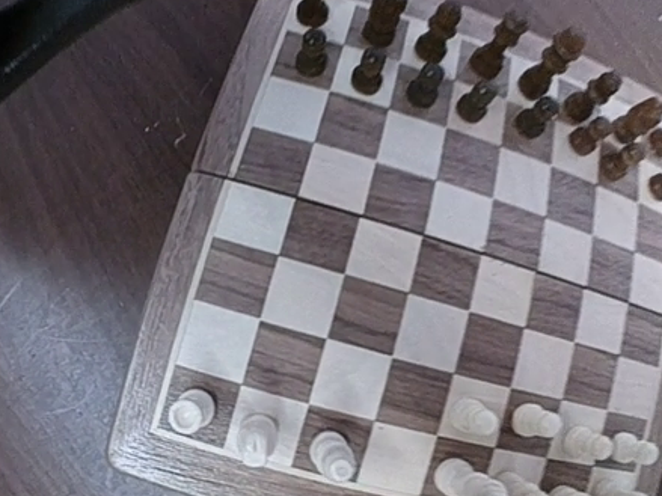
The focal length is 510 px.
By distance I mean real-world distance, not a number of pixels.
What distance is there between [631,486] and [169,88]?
0.335 meters

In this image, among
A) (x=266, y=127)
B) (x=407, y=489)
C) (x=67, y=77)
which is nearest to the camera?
(x=407, y=489)

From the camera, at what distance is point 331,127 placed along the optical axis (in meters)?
0.243

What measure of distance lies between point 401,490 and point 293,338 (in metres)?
0.086

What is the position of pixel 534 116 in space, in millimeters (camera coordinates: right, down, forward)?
(104, -68, 243)

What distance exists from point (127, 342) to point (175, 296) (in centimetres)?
4.4

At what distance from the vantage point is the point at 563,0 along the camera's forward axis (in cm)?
31.3

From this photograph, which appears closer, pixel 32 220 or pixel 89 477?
pixel 89 477

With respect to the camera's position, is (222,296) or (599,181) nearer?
(222,296)

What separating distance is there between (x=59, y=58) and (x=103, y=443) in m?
0.221

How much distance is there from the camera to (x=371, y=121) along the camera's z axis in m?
0.246

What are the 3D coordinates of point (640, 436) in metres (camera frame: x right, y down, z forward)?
(0.169, 0.100, 0.230)

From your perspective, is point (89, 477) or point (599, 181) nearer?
point (89, 477)

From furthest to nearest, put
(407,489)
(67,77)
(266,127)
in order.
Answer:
(67,77), (266,127), (407,489)

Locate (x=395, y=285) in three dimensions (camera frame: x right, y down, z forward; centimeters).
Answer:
(2.9, 1.7, 23.1)

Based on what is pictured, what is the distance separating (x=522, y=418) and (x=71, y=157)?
266mm

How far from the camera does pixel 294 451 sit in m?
0.212

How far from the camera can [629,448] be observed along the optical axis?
217mm

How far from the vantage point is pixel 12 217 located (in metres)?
0.241

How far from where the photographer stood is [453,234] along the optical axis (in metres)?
0.239

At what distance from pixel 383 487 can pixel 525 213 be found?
14.9 cm

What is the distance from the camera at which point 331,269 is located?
229 millimetres

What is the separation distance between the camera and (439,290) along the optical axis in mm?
233
